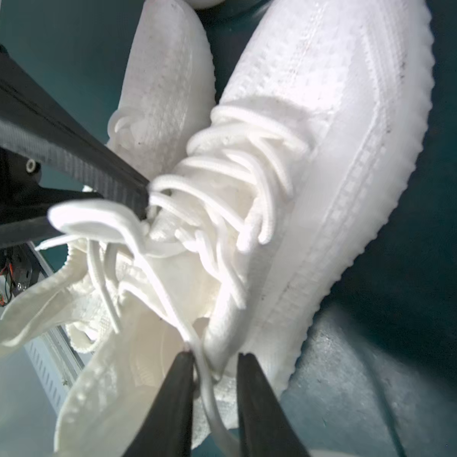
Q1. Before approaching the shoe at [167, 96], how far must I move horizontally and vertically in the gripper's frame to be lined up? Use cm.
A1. left: 3, up: 8

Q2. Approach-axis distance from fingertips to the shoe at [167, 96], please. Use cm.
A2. 11

